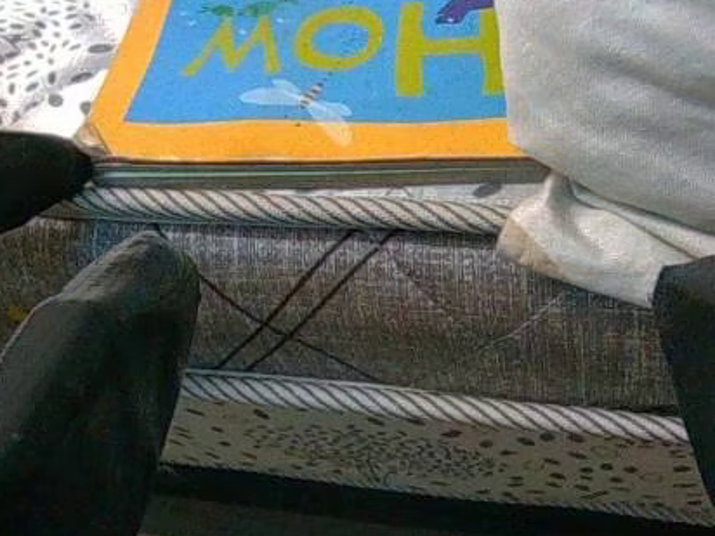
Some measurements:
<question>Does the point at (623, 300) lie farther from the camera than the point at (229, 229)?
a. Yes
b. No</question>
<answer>b</answer>
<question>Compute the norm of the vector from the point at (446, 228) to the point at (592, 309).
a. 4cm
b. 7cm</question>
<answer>a</answer>
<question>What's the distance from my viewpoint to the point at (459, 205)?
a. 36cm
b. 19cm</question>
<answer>b</answer>
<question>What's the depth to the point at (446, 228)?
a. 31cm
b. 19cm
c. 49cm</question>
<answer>b</answer>
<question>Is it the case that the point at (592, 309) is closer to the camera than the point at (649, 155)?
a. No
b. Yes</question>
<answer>a</answer>
